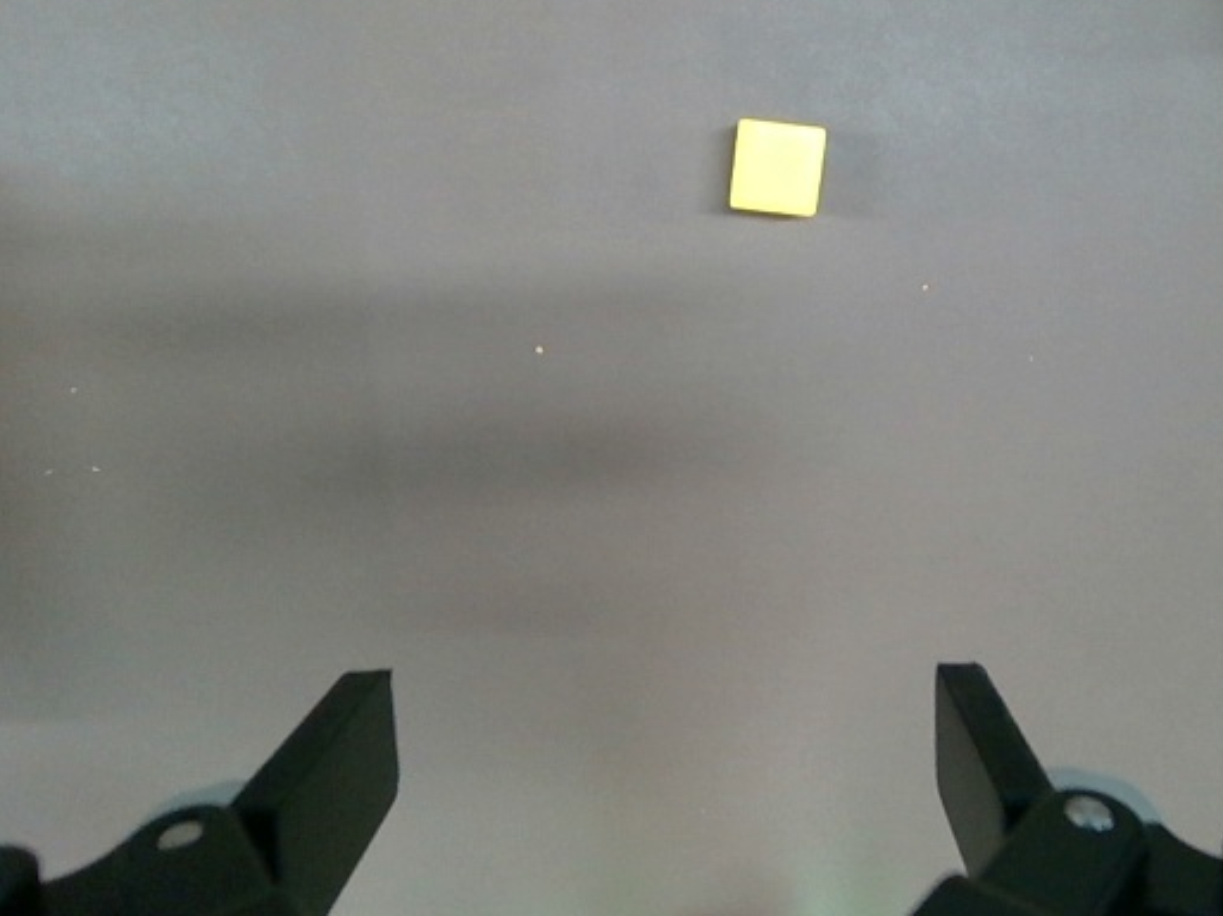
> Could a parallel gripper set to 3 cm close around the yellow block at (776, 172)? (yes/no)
No
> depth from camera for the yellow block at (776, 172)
52.3 cm
